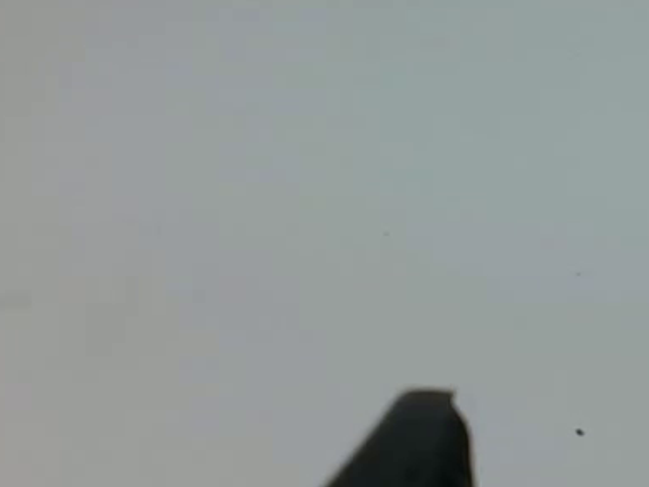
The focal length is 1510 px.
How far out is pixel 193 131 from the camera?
0.356 meters

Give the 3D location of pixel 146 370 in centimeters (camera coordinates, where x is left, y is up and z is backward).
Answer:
(3.3, -2.4, -30.7)

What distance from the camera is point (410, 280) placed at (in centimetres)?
31.0

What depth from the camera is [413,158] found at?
1.102ft

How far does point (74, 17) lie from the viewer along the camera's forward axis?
39.4 centimetres

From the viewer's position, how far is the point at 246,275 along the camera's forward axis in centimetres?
32.0

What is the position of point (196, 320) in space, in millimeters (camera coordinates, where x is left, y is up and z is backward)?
(25, -15, -315)

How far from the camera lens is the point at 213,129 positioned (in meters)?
0.355

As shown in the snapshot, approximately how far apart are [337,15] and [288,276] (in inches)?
3.43

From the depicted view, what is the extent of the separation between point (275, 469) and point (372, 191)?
0.235ft

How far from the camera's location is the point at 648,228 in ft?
1.008

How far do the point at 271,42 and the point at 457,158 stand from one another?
6.5 centimetres

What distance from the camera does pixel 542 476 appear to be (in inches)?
10.68

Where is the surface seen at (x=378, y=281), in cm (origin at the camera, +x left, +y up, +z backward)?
(-1.1, -0.8, -31.1)

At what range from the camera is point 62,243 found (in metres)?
0.337

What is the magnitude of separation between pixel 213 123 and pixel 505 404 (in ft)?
0.360
